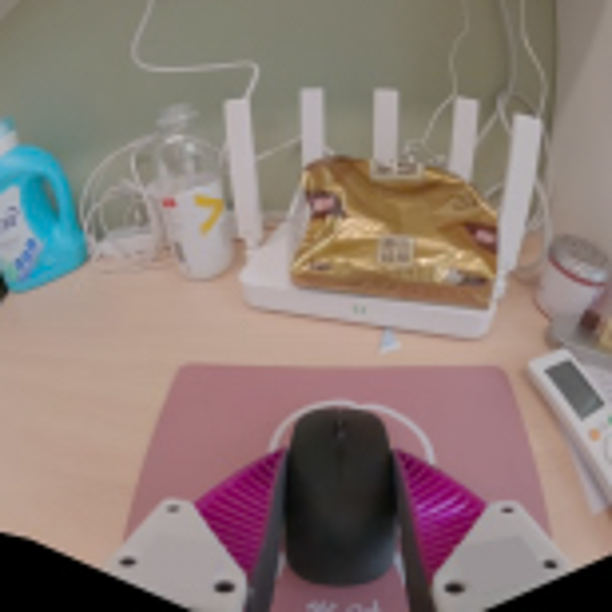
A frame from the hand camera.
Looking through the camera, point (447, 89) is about 33.2 cm away.
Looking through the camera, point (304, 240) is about 26.4 cm away.
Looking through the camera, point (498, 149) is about 36.7 cm away.
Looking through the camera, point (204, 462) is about 20.3 cm away.
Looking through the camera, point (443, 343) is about 26.8 cm away.
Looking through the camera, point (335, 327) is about 29.3 cm away.
